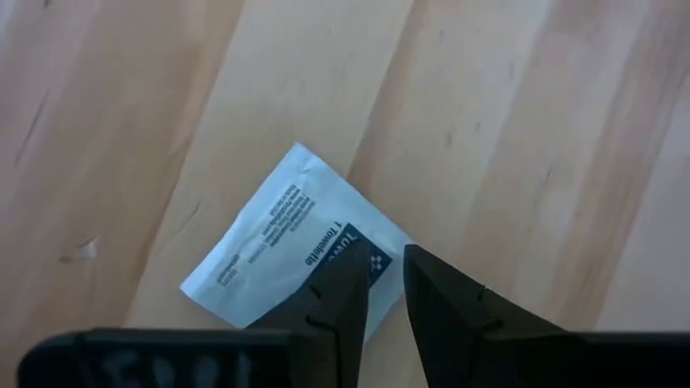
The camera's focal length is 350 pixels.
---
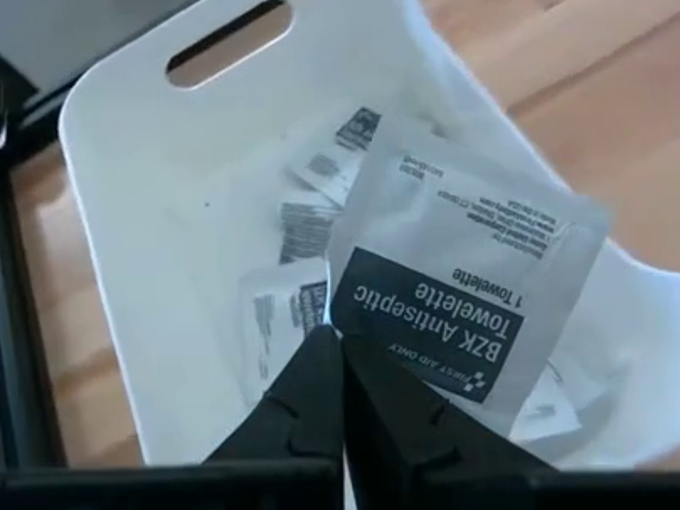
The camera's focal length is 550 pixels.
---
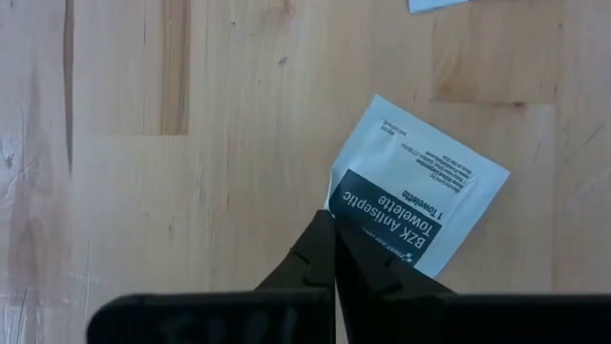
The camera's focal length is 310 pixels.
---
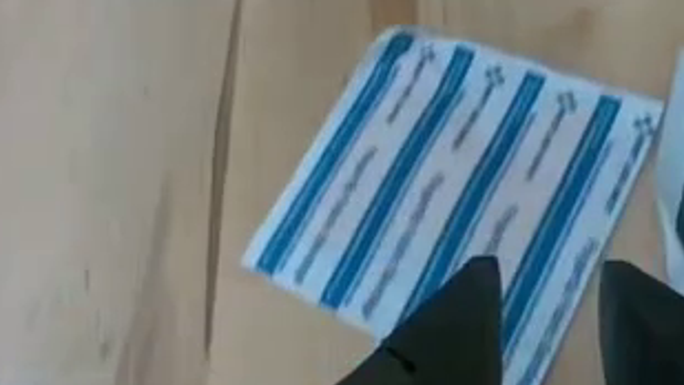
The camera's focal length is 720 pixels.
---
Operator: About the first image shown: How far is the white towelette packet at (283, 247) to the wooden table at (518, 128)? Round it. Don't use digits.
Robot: nine centimetres
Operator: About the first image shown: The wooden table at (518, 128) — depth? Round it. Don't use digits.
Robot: twelve centimetres
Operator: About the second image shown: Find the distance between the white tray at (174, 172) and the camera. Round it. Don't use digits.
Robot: twenty-three centimetres
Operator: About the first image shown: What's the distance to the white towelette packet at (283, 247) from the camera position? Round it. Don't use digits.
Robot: ten centimetres
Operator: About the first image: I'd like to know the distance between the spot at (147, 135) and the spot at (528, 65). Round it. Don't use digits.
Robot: twelve centimetres
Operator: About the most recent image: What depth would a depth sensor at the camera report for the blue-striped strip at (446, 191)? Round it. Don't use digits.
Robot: thirteen centimetres
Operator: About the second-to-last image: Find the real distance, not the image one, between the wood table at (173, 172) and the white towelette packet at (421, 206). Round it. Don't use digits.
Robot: nine centimetres
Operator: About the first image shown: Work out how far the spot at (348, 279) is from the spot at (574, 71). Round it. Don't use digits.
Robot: eleven centimetres
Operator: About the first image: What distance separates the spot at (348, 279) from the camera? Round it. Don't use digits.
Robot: eight centimetres
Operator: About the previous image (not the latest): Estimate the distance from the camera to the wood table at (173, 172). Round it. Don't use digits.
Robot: eleven centimetres
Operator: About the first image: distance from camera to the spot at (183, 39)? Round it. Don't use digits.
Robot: nine centimetres
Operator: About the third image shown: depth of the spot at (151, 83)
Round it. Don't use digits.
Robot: eleven centimetres
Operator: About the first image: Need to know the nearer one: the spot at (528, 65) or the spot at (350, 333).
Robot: the spot at (350, 333)
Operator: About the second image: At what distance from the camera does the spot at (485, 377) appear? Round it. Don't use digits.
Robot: eleven centimetres
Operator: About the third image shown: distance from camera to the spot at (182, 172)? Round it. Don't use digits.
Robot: eleven centimetres
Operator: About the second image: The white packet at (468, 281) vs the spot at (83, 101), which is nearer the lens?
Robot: the white packet at (468, 281)
